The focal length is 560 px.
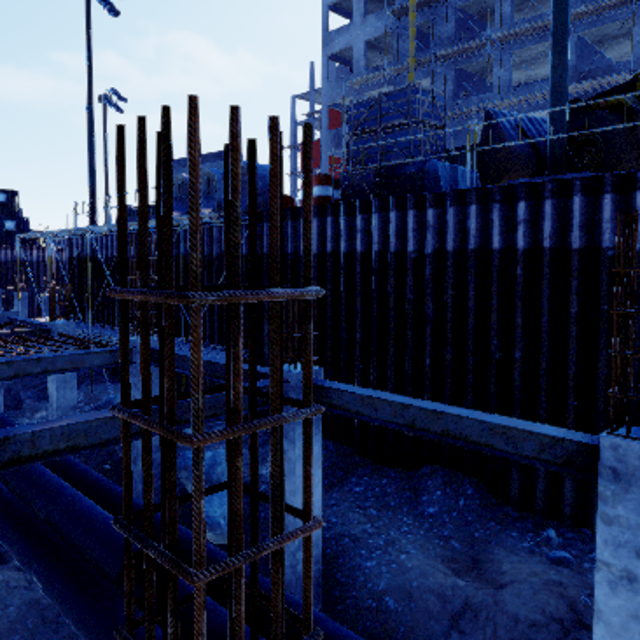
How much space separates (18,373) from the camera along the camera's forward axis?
10718 mm

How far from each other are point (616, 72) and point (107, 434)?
3389cm

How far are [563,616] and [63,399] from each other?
1352cm

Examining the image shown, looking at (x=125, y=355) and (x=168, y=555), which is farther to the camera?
(x=125, y=355)

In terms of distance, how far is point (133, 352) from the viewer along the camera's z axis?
12.4m

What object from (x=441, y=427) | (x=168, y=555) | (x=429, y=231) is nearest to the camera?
(x=168, y=555)

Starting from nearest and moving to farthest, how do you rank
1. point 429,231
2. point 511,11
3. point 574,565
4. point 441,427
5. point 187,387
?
point 441,427 → point 574,565 → point 429,231 → point 187,387 → point 511,11

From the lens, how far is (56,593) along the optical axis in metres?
8.12

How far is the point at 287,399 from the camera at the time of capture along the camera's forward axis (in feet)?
6.64

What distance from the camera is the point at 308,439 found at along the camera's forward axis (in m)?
1.92

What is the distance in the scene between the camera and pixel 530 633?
26.2 feet

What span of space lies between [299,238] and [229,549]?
13.1m

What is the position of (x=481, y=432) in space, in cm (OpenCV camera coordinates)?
(193, 133, 679)

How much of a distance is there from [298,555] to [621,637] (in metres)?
4.76

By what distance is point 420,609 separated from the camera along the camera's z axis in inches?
346

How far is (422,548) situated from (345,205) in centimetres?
775

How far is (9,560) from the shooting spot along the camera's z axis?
12884mm

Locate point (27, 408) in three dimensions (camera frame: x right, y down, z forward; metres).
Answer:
(-10.59, 3.14, 20.15)

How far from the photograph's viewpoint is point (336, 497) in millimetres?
12477

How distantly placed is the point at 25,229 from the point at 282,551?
2140 inches

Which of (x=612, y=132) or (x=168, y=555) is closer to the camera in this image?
(x=168, y=555)

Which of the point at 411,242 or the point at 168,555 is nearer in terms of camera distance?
the point at 168,555

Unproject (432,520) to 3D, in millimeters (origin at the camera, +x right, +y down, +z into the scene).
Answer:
(2187, 3877, 11124)
